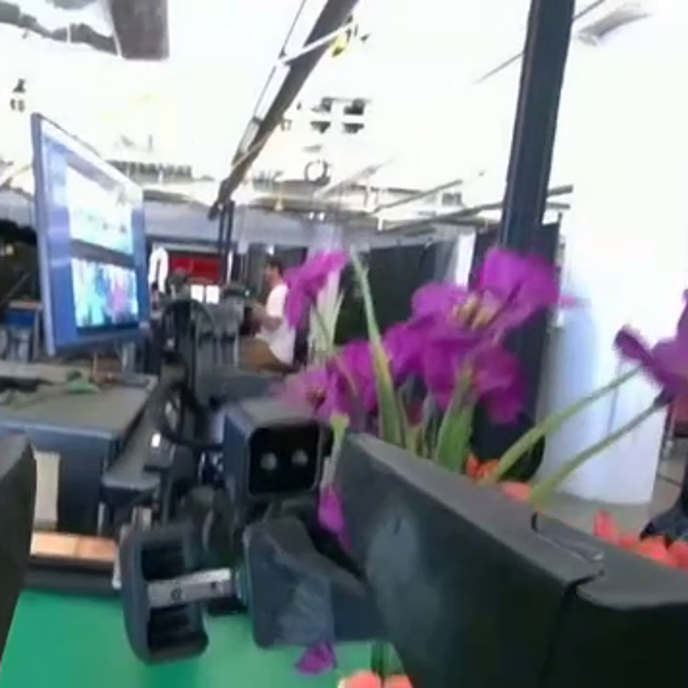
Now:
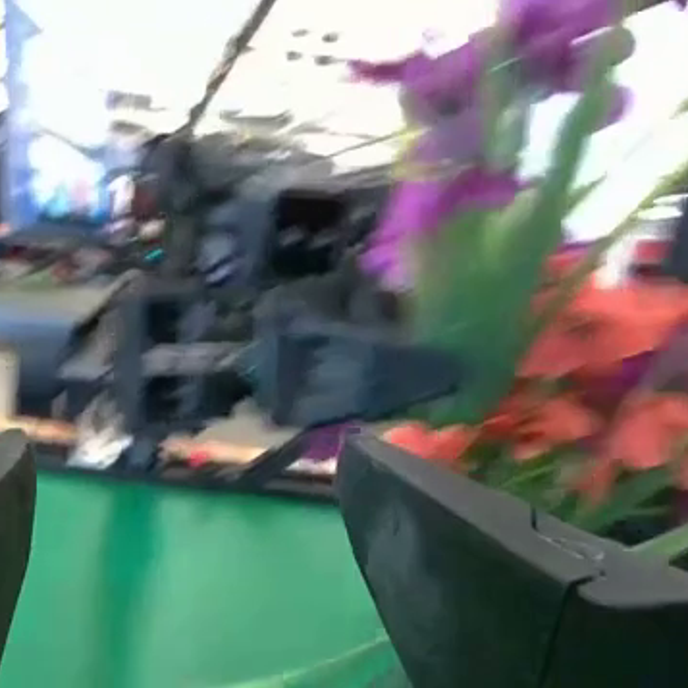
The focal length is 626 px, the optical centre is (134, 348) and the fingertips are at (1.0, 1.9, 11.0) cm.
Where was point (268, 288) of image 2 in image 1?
[248, 519]
